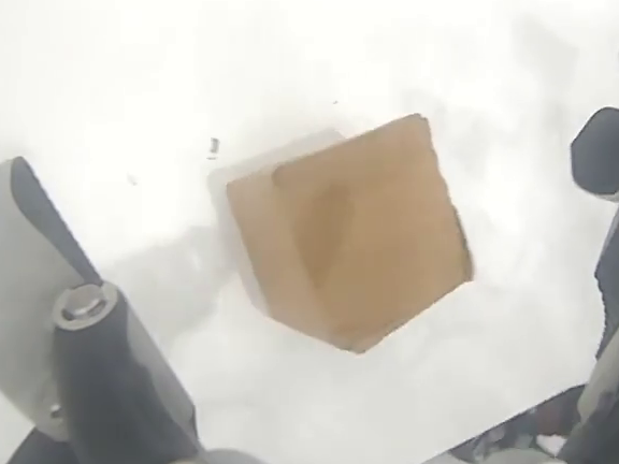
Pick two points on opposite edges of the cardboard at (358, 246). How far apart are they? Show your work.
Actual size: about 8.2 cm
Endpoints: (323, 150), (390, 332)
Apparent size = sqrt((390 - 323)^2 + (332 - 150)^2) = 194 px
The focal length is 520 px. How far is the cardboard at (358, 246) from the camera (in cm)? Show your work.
Distance from the camera = focal length * actual size / apparent size = 520 * 8.2 / 194 = 22.0 cm
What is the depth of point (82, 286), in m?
0.078
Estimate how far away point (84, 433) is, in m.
0.062
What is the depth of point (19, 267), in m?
0.075
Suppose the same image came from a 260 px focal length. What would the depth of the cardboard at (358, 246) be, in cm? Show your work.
Distance from the camera = focal length * actual size / apparent size = 260 * 8.2 / 194 = 11.0 cm
